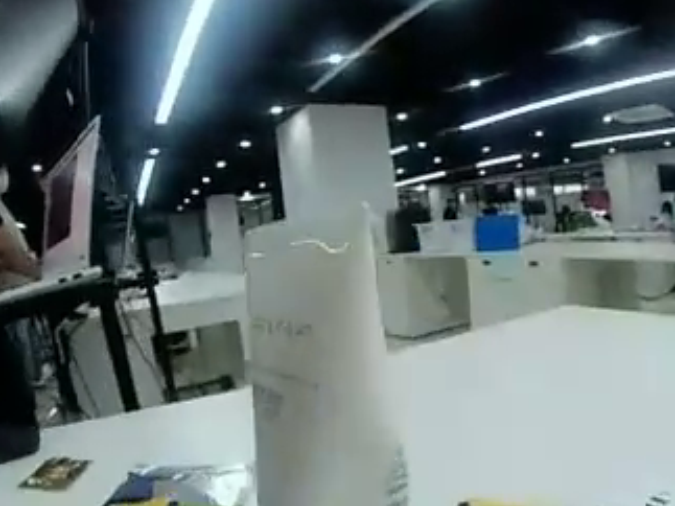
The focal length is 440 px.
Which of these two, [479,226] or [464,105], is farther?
[464,105]

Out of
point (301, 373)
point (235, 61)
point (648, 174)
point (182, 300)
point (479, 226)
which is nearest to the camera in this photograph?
point (301, 373)

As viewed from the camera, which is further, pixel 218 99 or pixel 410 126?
pixel 410 126

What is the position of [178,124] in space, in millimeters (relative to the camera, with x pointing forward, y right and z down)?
(4914, -1866, -1585)

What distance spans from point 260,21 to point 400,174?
2.727 metres

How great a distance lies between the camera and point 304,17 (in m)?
3.270

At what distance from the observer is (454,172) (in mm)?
5291

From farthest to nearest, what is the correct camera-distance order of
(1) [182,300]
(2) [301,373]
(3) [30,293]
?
1. (1) [182,300]
2. (3) [30,293]
3. (2) [301,373]

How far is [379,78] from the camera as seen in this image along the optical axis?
4.674 m

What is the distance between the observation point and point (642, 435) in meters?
0.281

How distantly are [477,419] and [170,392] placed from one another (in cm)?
145.6

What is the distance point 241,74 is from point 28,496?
4374 mm

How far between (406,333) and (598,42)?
11.239 ft

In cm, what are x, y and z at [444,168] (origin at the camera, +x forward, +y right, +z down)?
(530.4, 131.0, -106.6)

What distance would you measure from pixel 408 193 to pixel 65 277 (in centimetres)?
503.0

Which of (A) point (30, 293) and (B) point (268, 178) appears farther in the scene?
(B) point (268, 178)

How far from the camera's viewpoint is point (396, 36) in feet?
12.562

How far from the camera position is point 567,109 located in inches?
195.85

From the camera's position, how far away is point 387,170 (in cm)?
507.1

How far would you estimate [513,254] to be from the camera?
2.517m

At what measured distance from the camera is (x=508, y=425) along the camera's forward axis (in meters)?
0.355

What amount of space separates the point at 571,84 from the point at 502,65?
86.8 cm

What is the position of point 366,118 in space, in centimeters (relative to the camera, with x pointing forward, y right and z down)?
(506.0, 34.9, -160.1)
